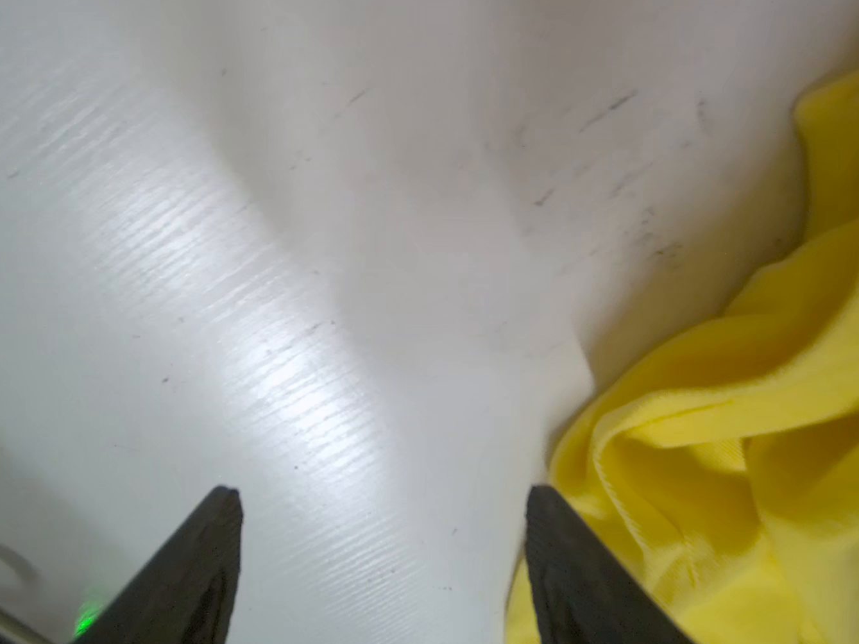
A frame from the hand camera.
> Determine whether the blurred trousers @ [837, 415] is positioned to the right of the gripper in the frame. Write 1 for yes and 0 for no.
1
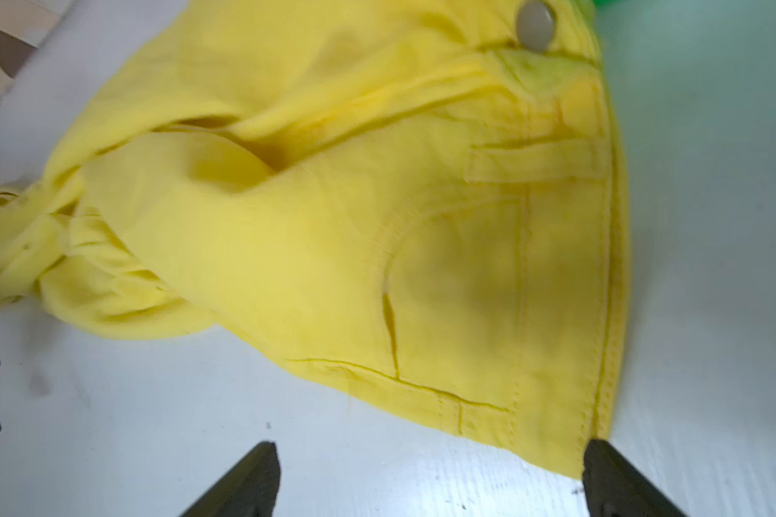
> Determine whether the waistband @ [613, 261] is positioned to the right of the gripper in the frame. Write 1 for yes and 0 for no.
1
